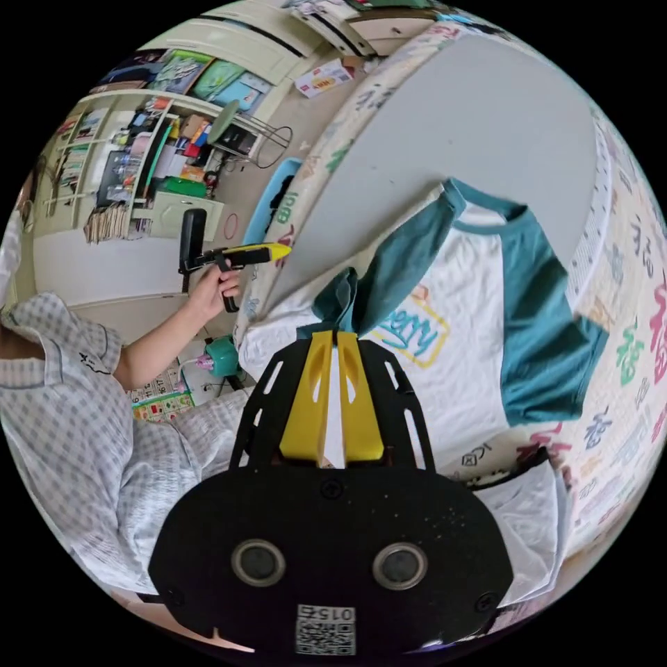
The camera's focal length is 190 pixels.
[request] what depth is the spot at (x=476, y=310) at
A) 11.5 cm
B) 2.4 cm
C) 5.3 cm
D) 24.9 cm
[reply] D
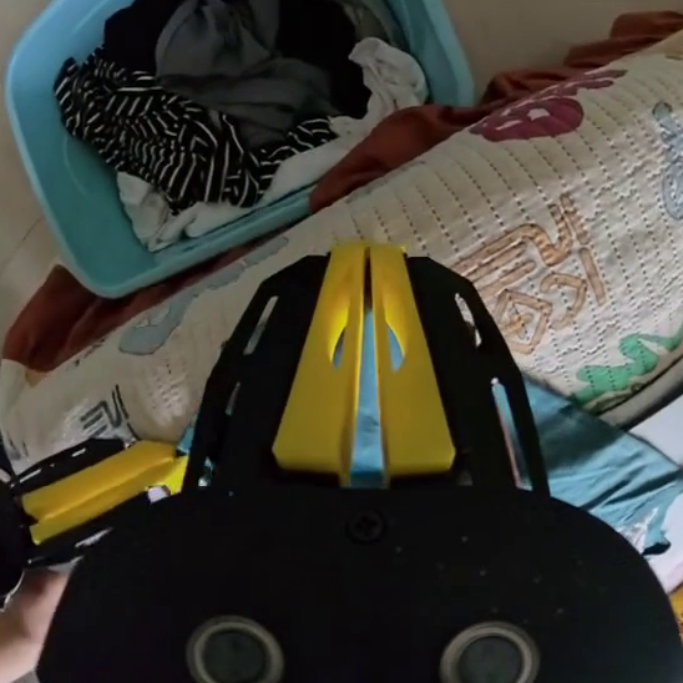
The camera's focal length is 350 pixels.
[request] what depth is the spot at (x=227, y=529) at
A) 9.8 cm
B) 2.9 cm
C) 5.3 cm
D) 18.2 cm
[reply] C
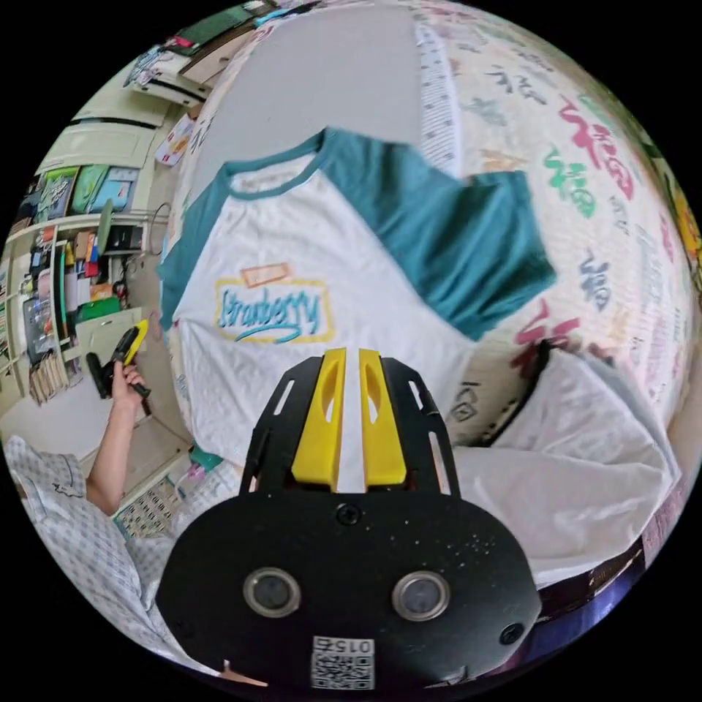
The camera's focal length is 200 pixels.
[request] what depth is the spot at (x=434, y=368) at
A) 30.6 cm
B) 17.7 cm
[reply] A
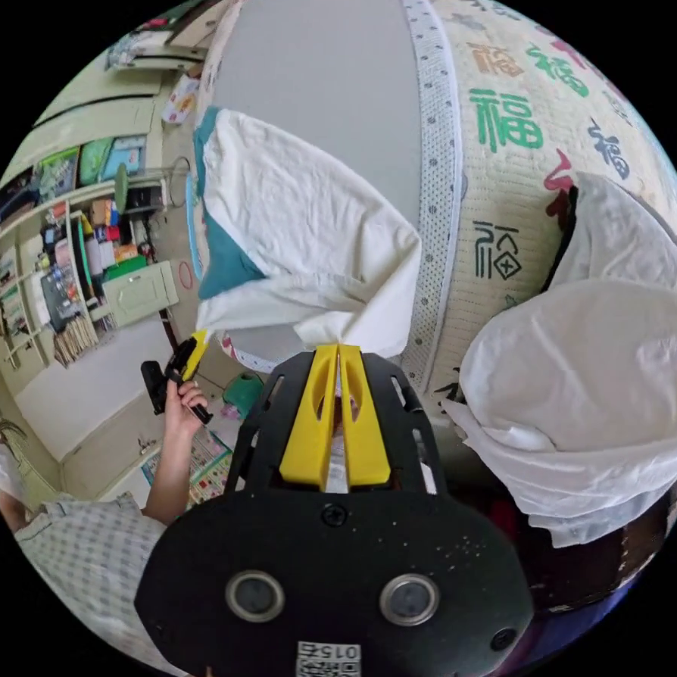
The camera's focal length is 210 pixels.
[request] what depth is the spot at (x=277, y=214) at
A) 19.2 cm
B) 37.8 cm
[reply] B
